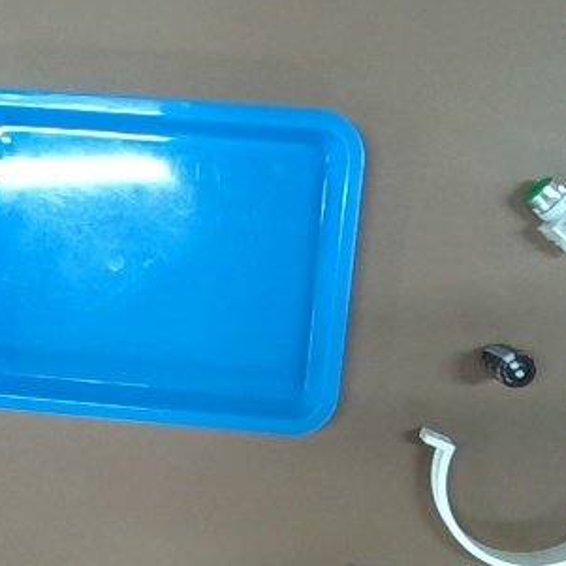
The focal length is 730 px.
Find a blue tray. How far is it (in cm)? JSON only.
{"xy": [155, 106], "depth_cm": 57.6}
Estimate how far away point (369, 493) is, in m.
0.639
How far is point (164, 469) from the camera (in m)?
0.648
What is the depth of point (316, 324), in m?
0.611
